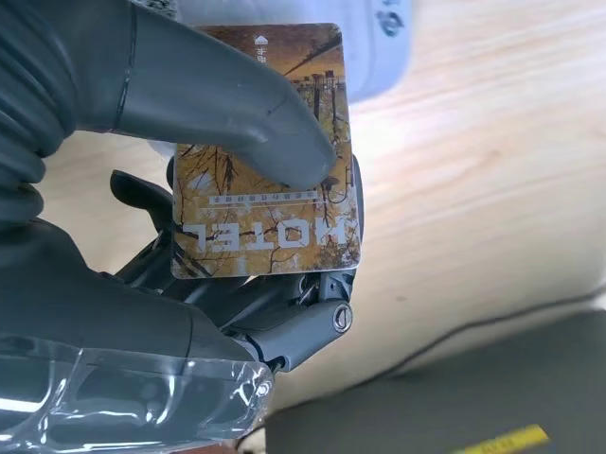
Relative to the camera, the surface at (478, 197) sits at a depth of 262 millimetres.
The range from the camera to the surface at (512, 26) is 204 millimetres.
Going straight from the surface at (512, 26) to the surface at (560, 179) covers 116 millimetres.
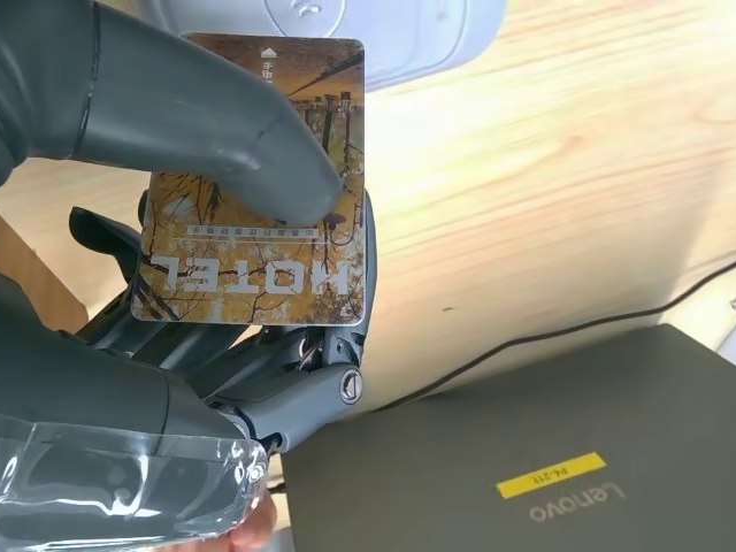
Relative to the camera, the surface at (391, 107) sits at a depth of 218 millimetres.
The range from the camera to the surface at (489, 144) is 248 millimetres.
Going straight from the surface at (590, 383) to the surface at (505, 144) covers 211 millimetres.
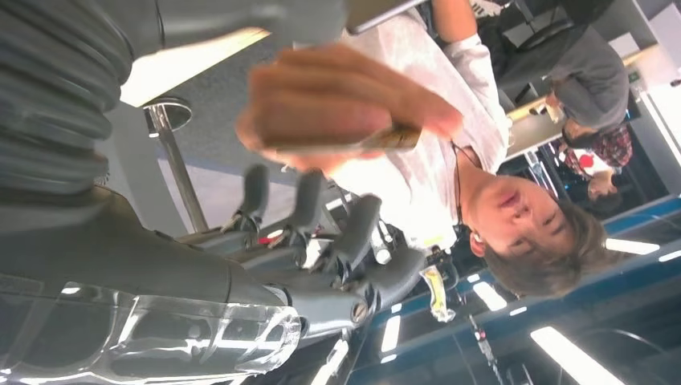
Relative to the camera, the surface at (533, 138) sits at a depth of 2647 millimetres.
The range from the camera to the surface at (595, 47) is 1928 millimetres.
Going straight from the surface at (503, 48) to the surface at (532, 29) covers 184 millimetres.
